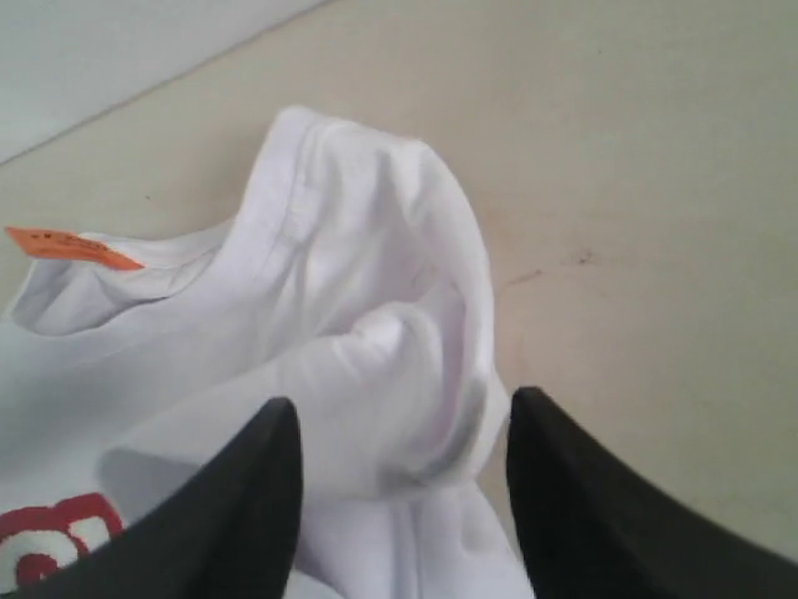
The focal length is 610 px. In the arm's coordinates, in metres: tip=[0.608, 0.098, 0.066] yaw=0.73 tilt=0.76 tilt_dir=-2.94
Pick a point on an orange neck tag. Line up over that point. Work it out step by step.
Orange neck tag: at (38, 242)
Where the gripper would land: (540, 399)
Error right in the picture: about -0.153 m
Error up in the picture: about 0.042 m
Picture right, in the arm's axes = (cos(yaw), sin(yaw)) = (cos(0.73), sin(0.73)) = (0.745, 0.667)
Picture up, in the arm's axes = (-sin(yaw), cos(yaw)) = (-0.667, 0.745)
Move = error right * picture right + error up * picture up = -0.153 * (0.745, 0.667) + 0.042 * (-0.667, 0.745) = (-0.142, -0.071) m
Goal = tip + move = (0.608, 0.098) + (-0.142, -0.071) = (0.466, 0.027) m
Length of the move = sqrt((-0.142)^2 + (-0.071)^2) = 0.159 m
Lined up before moving (within 0.02 m)? 0.159 >= 0.02, so no
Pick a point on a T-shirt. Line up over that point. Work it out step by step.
T-shirt: at (339, 298)
Where the gripper would land: (540, 399)
Error right in the picture: about -0.067 m
Error up in the picture: about 0.025 m
Picture right, in the arm's axes = (cos(yaw), sin(yaw)) = (cos(0.73), sin(0.73)) = (0.745, 0.667)
Picture up, in the arm's axes = (-sin(yaw), cos(yaw)) = (-0.667, 0.745)
Move = error right * picture right + error up * picture up = -0.067 * (0.745, 0.667) + 0.025 * (-0.667, 0.745) = (-0.067, -0.026) m
Goal = tip + move = (0.608, 0.098) + (-0.067, -0.026) = (0.541, 0.072) m
Length of the move = sqrt((-0.067)^2 + (-0.026)^2) = 0.072 m
Lined up before moving (within 0.02 m)? 0.072 >= 0.02, so no
